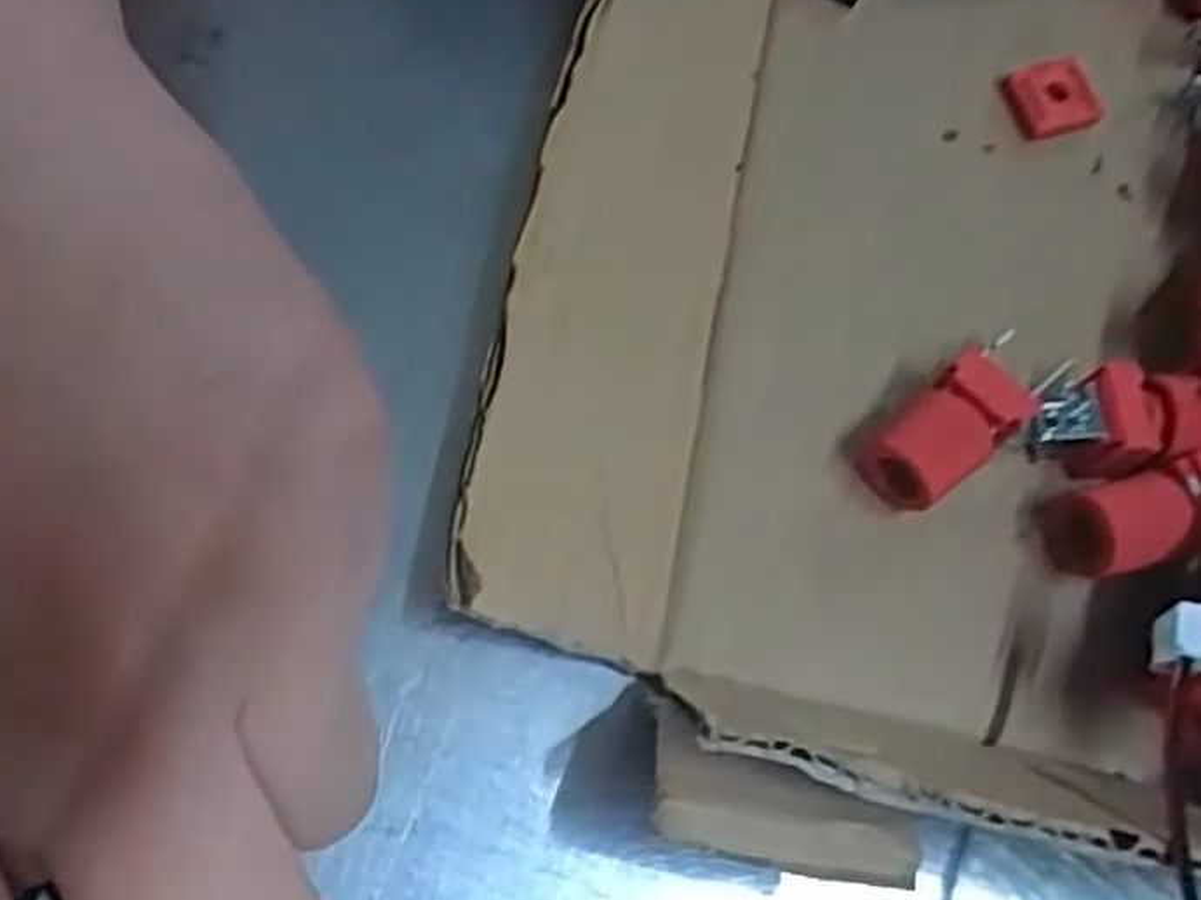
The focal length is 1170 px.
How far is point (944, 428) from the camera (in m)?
0.171
